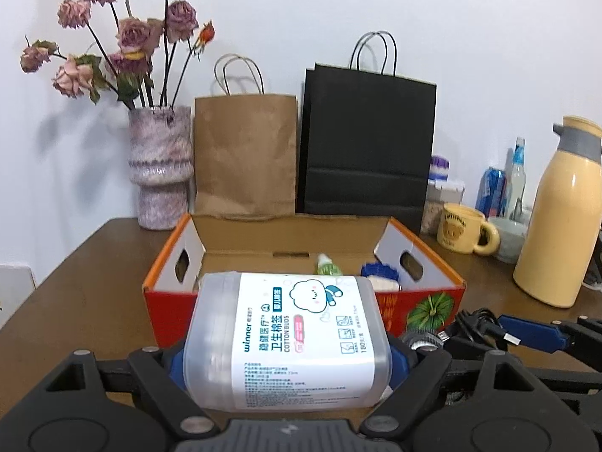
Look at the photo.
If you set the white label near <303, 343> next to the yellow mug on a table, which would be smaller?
the white label
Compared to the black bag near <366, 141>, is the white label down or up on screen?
down
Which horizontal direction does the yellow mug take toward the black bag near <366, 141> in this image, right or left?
left
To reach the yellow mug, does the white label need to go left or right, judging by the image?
right
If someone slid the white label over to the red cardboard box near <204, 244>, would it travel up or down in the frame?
up
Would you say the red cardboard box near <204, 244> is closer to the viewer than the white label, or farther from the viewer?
farther
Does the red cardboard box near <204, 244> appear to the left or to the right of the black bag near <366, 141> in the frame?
left
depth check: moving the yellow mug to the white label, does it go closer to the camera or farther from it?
closer
